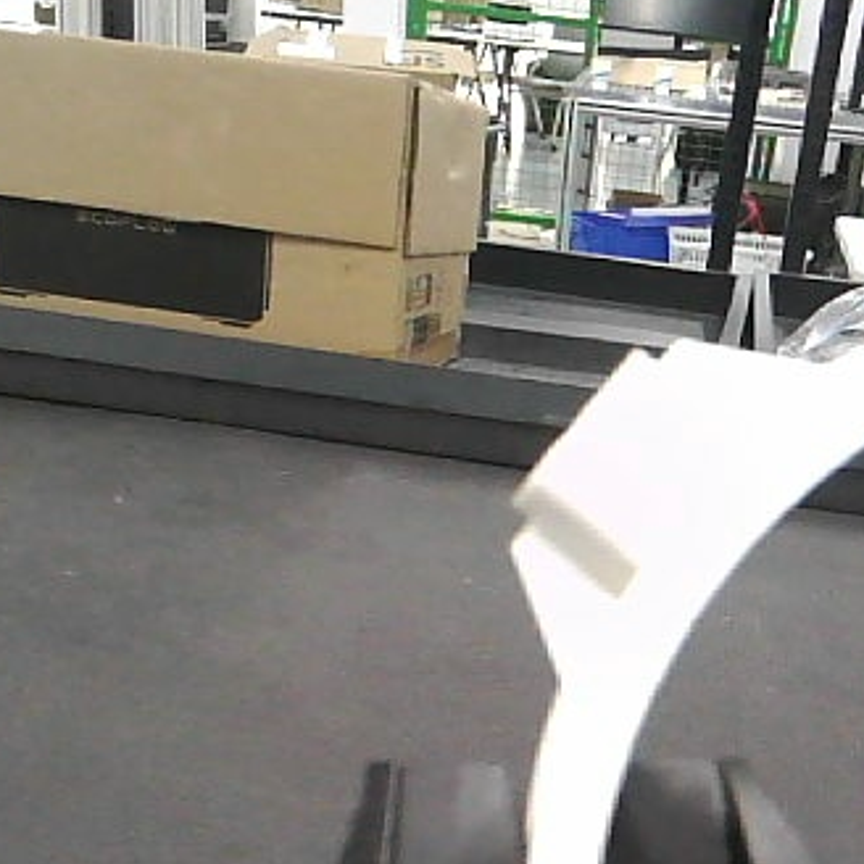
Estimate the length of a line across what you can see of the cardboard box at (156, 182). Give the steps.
True size ≈ 21.2 cm
Opposite edges: (139, 319), (174, 47)
Size in the image = √((174 - 139)² + (319 - 47)²) = 274 px
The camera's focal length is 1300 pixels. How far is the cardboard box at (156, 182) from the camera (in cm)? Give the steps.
Distance from the camera = focal length × true size / size in the image = 1300 × 21.2 / 274 = 100.6 cm
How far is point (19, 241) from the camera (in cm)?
104.9
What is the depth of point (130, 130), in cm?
101.0
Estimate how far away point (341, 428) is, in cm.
104.8
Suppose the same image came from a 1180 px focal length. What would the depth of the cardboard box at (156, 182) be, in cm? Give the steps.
Distance from the camera = focal length × true size / size in the image = 1180 × 21.2 / 274 = 91.3 cm
